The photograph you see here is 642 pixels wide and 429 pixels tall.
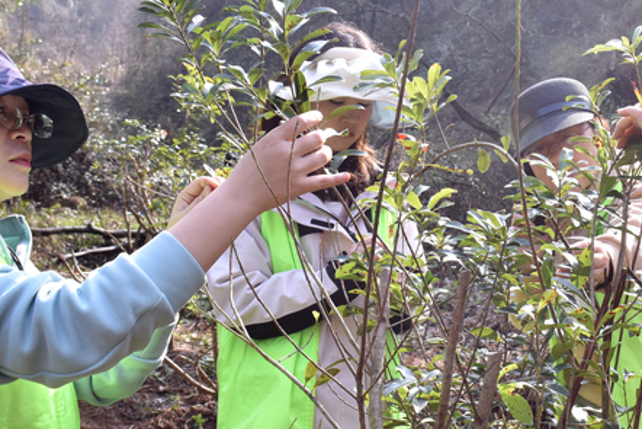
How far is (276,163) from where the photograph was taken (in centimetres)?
116

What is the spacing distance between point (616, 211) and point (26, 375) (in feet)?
3.04

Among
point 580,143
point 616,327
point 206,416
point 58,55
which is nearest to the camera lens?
point 616,327

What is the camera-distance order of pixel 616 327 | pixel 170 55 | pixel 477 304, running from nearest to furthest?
pixel 616 327 → pixel 477 304 → pixel 170 55

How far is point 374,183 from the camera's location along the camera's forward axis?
5.82 feet

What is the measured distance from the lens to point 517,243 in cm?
128

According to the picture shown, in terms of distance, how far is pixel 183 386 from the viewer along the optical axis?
5874mm

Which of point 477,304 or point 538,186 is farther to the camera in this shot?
point 477,304

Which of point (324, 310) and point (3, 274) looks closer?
point (3, 274)

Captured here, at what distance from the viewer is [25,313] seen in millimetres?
1210

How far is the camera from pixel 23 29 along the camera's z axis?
57.2ft

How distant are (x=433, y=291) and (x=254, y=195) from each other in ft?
1.35

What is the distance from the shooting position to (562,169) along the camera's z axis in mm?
1424

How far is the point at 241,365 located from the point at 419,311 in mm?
726

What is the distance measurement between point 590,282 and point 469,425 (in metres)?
0.48

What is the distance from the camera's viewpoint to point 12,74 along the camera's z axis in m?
1.58

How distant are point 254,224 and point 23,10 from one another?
1862cm

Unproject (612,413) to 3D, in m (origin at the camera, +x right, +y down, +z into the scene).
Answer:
(0.47, 0.32, 1.23)

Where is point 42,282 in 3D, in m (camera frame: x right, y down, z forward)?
(-0.39, 0.10, 1.25)

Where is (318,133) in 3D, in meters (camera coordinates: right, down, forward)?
(0.00, -0.11, 1.16)

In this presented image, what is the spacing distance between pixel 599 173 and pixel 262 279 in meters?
0.99

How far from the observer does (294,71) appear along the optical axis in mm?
1250

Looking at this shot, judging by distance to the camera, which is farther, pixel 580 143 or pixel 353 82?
pixel 353 82
